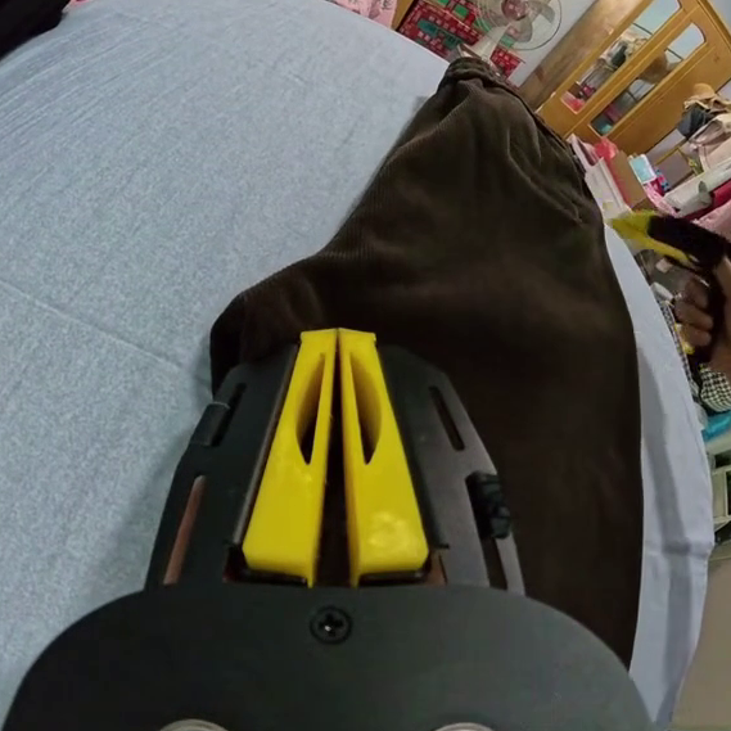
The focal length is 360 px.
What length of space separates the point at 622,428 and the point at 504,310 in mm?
147

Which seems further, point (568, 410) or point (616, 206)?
point (616, 206)

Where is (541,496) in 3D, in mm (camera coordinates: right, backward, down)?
(109, -202, 80)

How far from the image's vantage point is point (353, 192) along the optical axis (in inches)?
8.63

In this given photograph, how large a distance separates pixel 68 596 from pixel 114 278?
5.48 inches

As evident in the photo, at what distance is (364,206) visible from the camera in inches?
7.45

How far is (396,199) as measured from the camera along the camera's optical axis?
7.83 inches

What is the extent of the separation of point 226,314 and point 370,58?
1.230 ft

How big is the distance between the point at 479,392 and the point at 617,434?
0.475ft

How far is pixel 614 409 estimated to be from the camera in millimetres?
243

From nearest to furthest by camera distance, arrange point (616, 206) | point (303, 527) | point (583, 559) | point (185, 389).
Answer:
point (303, 527) < point (185, 389) < point (583, 559) < point (616, 206)

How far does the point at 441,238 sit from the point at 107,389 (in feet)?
0.63

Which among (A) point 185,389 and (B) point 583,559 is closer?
(A) point 185,389

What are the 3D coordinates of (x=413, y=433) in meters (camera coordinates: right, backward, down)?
(0.012, -0.087, 0.016)

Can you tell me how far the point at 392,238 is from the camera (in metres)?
0.19

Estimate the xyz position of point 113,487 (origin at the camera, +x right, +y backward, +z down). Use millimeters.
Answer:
(-97, -116, 50)

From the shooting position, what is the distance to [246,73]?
0.723 feet

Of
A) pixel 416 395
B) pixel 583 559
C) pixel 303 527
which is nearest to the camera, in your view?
pixel 303 527

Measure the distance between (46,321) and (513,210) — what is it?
11.66 inches

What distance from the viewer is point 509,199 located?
24.3 cm

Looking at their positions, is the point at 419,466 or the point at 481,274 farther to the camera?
the point at 481,274

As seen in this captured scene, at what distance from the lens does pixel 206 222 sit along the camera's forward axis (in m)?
0.17

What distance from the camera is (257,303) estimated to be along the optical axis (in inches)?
5.76
